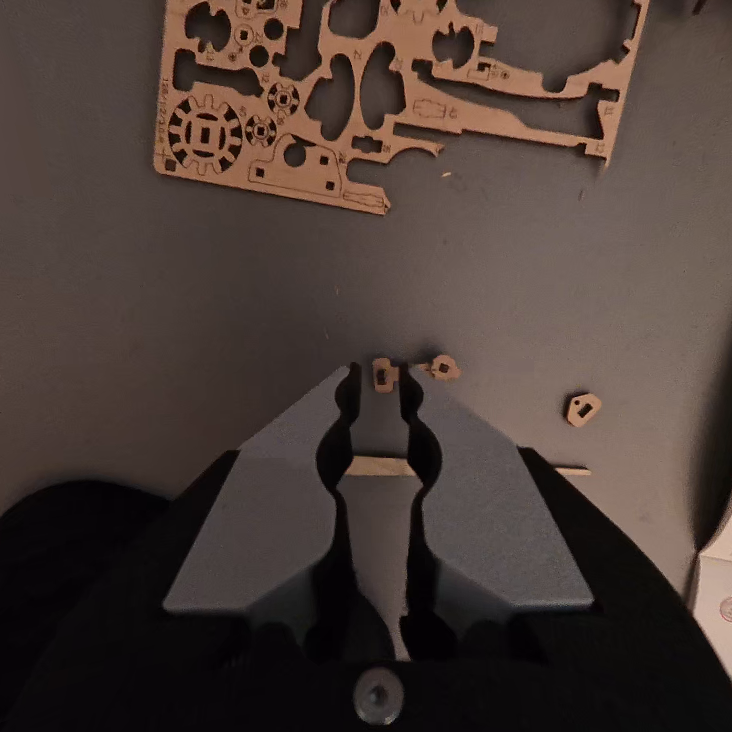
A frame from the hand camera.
Of the spot at <227, 41> and the spot at <148, 559>, the one farther from the camera is the spot at <227, 41>.
The picture puts the spot at <390, 102> at a depth of 18.2 centimetres.
The z-distance from the camera to the spot at <289, 6> is 17.8 centimetres.
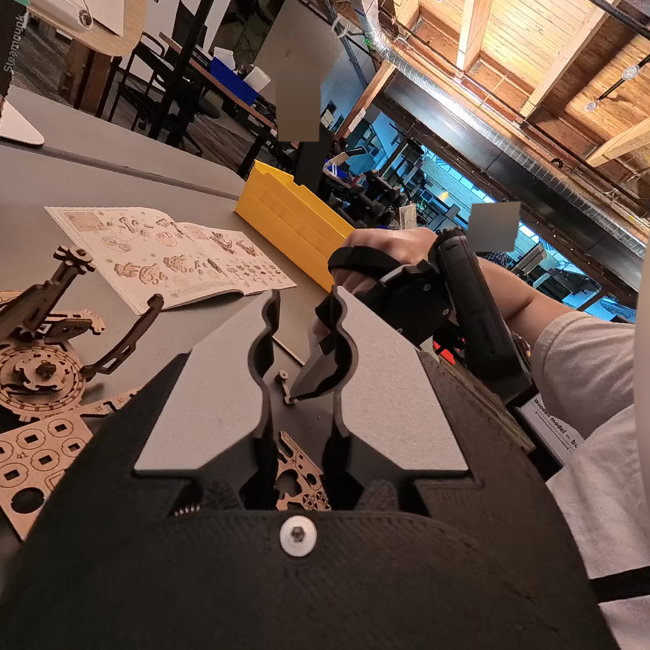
Of the spot at <169, 480> and the spot at <444, 23>, the one farther from the camera is the spot at <444, 23>.
The picture puts the spot at <369, 220> at a depth of 134.0 centimetres.
The z-distance from the camera to the spot at <284, 459> is 23.9 centimetres.
